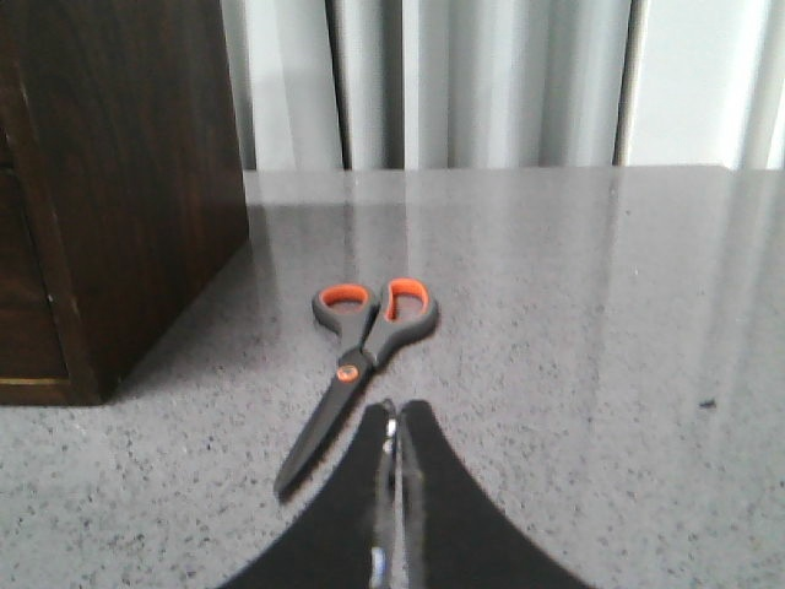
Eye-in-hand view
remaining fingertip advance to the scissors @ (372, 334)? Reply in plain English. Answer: Looks like 0.205 metres.
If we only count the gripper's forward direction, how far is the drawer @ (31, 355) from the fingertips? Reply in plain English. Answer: 0.156 metres along the approach axis.
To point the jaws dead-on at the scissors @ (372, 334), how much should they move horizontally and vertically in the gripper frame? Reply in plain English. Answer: Go 0.012 metres to the left and 0.074 metres down.
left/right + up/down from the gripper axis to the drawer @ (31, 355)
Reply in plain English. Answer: In the gripper's frame, pointing the fingers straight at the drawer @ (31, 355) calls for a shift of 0.169 metres to the left and 0.060 metres down.
